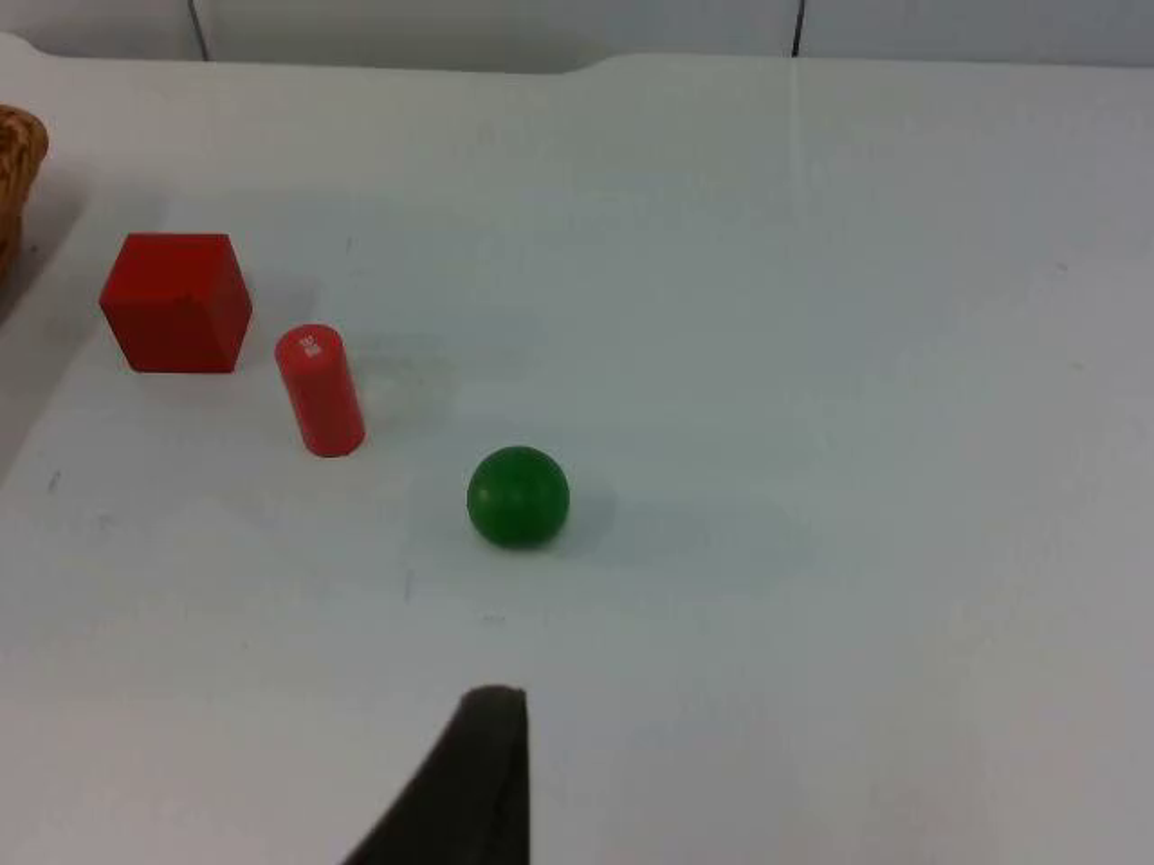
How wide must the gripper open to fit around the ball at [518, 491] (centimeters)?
About 4.3 centimeters.
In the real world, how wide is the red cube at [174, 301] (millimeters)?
About 74 millimeters.
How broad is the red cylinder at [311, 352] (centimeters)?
About 2.7 centimeters.
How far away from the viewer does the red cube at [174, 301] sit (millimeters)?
About 512 millimeters.
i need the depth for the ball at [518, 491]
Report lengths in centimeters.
About 45.7 centimeters.
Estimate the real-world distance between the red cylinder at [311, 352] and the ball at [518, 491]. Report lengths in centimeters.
About 10.8 centimeters.
